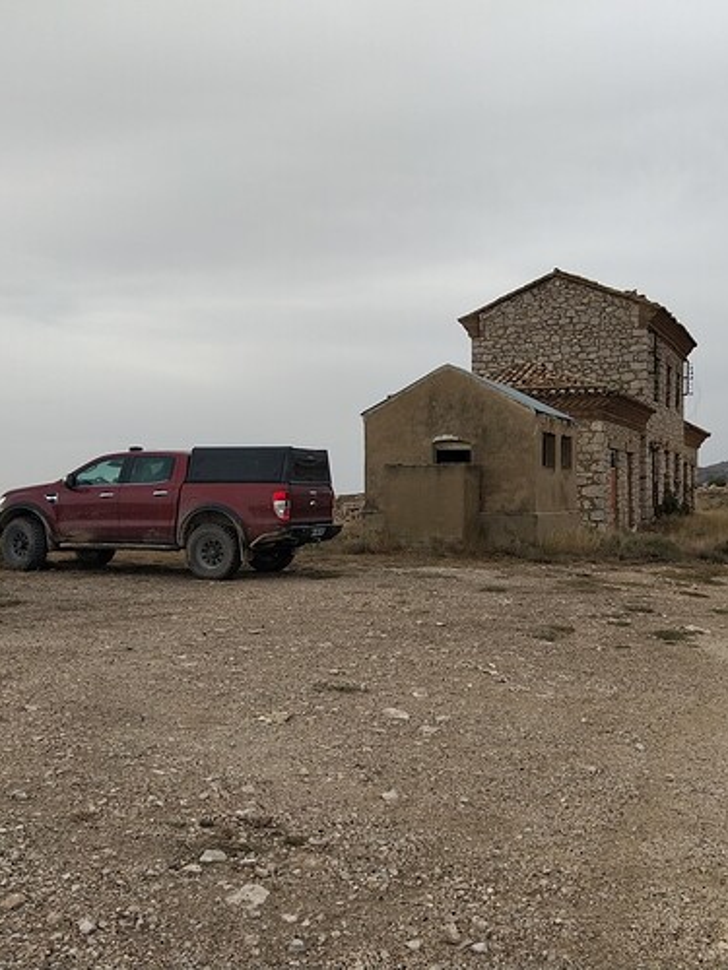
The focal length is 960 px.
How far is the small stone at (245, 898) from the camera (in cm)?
397.1
